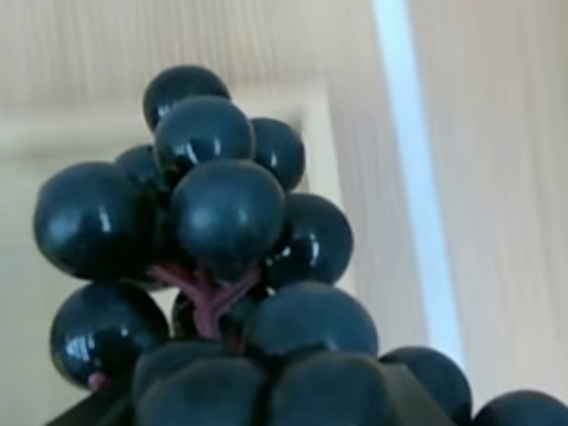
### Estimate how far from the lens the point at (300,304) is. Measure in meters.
0.11 m

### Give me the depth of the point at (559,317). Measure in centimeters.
28 cm

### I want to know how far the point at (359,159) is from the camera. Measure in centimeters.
27 cm

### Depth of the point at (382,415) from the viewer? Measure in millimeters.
96 mm

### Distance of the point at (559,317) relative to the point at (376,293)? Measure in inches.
3 in

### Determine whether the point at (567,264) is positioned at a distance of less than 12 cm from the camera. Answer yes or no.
no

